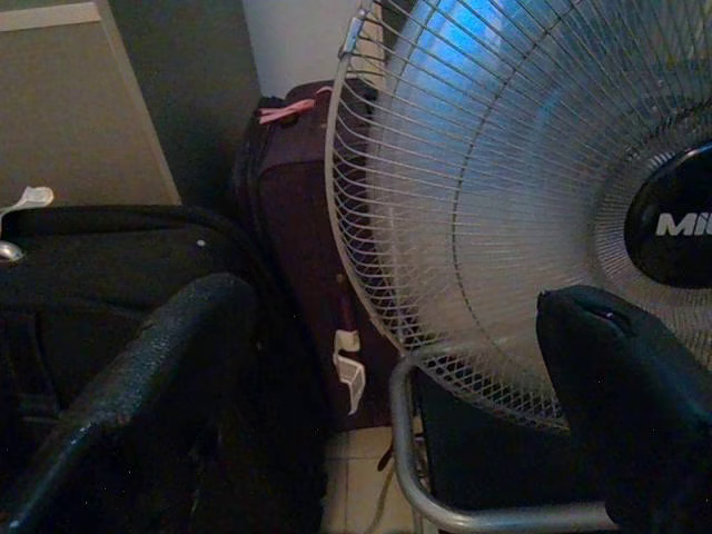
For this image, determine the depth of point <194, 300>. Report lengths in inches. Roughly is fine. roughly 3 inches
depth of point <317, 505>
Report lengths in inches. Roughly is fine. roughly 31 inches
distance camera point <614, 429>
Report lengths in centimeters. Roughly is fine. roughly 7 centimeters
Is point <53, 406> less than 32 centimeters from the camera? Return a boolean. false
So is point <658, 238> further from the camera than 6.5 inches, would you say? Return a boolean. true
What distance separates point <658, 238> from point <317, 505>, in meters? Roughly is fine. roughly 0.73 meters
